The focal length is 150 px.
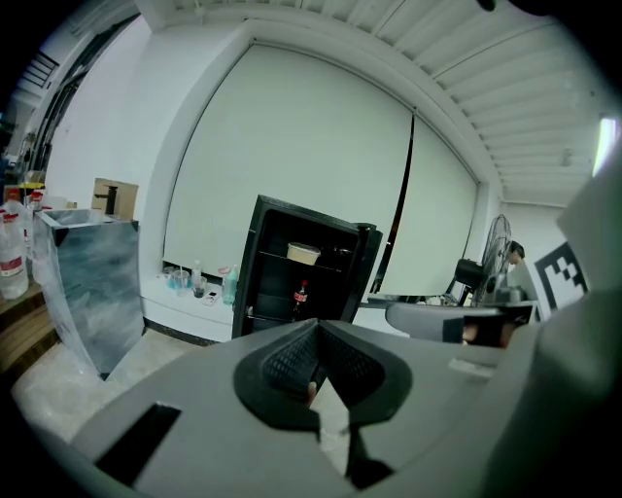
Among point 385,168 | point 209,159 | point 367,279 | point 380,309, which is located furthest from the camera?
point 380,309

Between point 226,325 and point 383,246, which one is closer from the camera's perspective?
point 226,325

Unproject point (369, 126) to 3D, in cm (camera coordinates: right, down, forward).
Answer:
(49.5, -106.8, 102.0)

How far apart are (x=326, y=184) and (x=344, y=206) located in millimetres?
217

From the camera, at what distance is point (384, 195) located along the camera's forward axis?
1.150 m

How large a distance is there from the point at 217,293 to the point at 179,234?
494mm

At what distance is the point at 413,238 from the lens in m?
1.269

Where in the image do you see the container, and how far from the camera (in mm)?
(303, 254), 484 mm

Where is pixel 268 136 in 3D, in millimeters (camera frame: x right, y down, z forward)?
(-312, -786, 858)

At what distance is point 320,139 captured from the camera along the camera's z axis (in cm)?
94.5

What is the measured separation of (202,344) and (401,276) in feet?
5.817

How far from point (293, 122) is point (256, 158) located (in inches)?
15.83

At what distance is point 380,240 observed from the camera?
1.483 ft

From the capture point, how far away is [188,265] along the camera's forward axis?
847mm

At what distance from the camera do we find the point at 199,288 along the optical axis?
80.9 cm

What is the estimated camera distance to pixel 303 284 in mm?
659

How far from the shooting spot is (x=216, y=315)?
31.01 inches

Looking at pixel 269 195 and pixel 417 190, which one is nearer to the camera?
pixel 269 195
